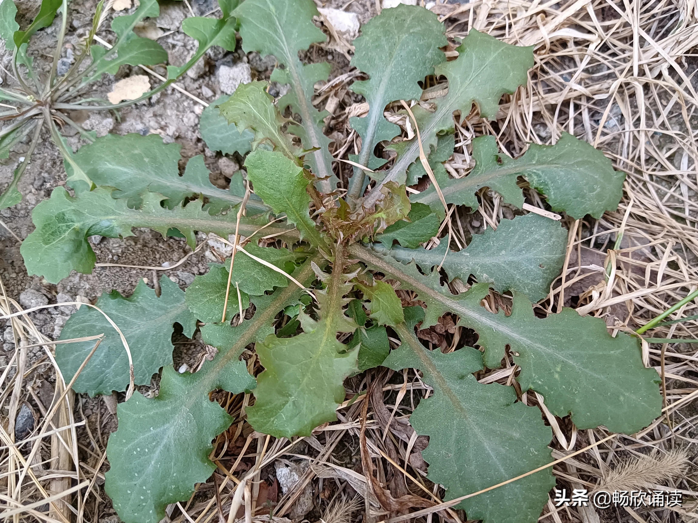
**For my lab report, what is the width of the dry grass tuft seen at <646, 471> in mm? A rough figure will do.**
roughly 14 mm

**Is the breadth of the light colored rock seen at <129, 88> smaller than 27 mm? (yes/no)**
yes

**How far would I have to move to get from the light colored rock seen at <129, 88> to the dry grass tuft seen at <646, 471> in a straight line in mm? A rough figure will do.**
roughly 298 mm

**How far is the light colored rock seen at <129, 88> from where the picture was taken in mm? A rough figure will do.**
roughly 281 mm

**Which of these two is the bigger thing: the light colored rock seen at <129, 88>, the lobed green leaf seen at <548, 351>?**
the lobed green leaf

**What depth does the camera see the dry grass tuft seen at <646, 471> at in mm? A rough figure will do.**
roughly 218 mm

